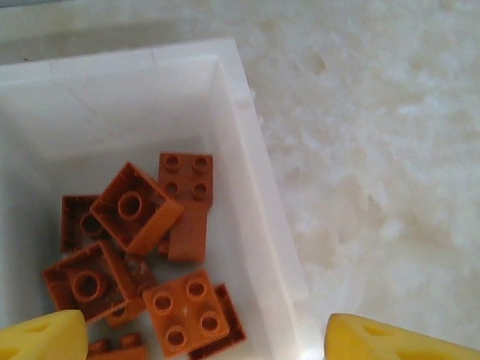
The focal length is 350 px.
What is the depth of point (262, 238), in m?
0.14
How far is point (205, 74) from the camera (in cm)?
16.3
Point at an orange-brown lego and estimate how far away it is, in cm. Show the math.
Location: (184, 310)
Edge pixels: (173, 280), (199, 347)
Span in pixels = √((199 − 173)² + (347 − 280)²) = 72 px
Physical span ≈ 3.1 cm
Depth = focal length × physical span ÷ span in pixels = 350 × 3.1 ÷ 72 = 15.1 cm
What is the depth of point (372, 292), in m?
0.21
